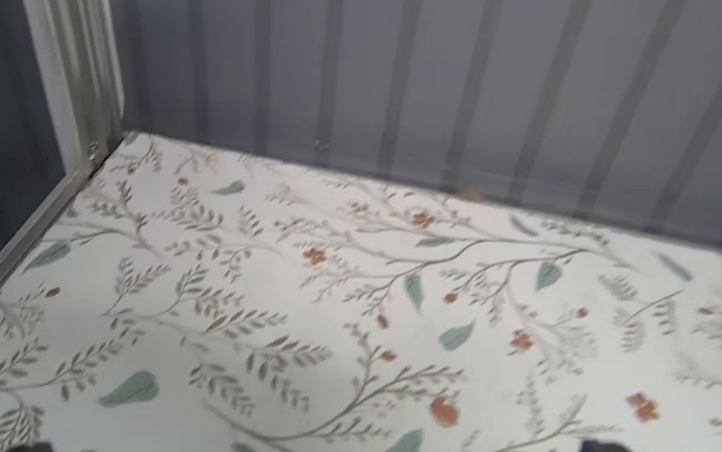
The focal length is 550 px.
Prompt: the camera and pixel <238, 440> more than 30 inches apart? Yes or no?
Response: no

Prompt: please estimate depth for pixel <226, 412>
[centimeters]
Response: ~30.5 centimeters

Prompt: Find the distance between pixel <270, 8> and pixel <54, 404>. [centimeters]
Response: ~28.9 centimeters

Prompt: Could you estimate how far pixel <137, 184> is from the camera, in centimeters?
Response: ~41.5 centimeters

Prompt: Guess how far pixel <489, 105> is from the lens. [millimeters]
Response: ~441 millimeters

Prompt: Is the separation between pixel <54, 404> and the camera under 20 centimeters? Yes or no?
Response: no

